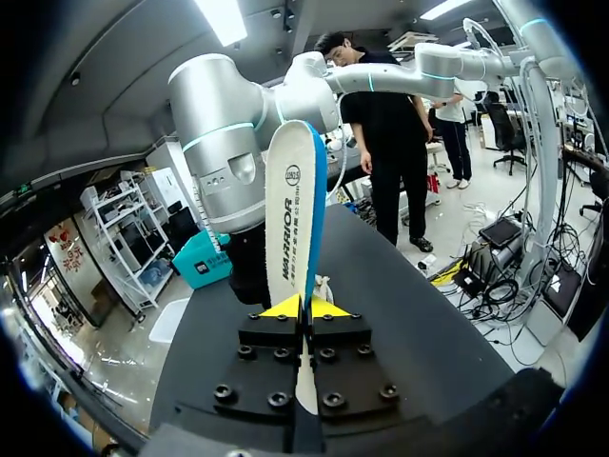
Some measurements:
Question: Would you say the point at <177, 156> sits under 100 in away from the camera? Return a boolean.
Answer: false

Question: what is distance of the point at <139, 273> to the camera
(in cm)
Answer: approx. 209.8 cm

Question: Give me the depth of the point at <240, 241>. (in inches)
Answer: approx. 9.8 in

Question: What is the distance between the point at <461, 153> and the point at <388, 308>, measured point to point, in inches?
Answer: approx. 92.8 in

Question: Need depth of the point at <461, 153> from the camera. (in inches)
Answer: approx. 67.1 in

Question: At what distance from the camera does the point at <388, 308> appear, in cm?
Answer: approx. 32.4 cm

